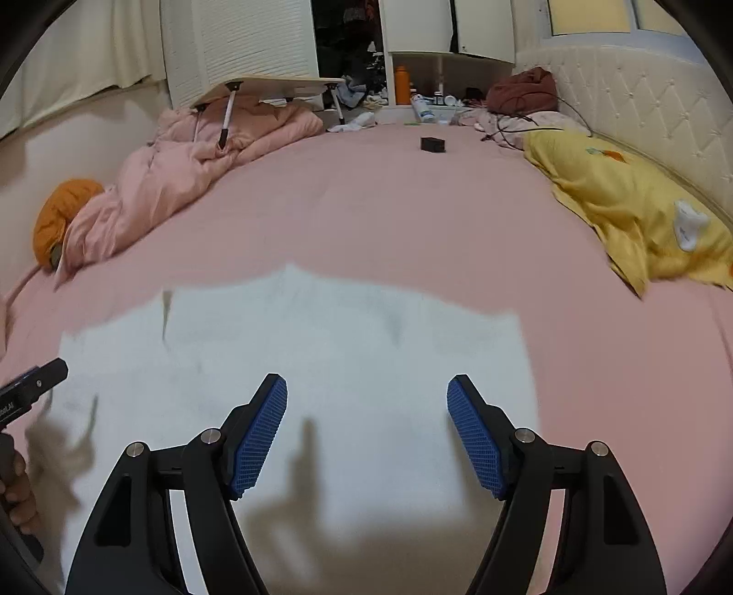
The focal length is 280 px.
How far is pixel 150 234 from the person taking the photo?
0.449m

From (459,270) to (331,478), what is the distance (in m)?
0.209

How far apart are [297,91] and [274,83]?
229 millimetres

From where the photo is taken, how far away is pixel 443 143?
2.081 ft

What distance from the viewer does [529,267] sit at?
251 mm

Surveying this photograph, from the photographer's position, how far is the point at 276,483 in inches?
4.88

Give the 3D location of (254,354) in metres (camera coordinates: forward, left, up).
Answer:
(0.193, 0.081, -0.035)

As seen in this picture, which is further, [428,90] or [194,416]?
[428,90]

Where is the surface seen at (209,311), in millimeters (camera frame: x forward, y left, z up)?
(240, 147, -4)

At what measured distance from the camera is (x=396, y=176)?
0.478 m

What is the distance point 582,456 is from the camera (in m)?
0.059

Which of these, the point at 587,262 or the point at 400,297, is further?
the point at 587,262

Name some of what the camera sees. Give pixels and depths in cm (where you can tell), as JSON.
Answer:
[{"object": "white headboard", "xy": [642, 105]}, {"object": "lap desk", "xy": [275, 85], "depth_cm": 75.8}]

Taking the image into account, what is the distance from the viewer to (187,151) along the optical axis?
21.28 inches

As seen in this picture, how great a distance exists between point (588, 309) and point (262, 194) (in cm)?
53.9

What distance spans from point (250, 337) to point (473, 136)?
0.971 metres

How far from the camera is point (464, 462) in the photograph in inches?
4.81

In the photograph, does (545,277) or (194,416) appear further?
(545,277)
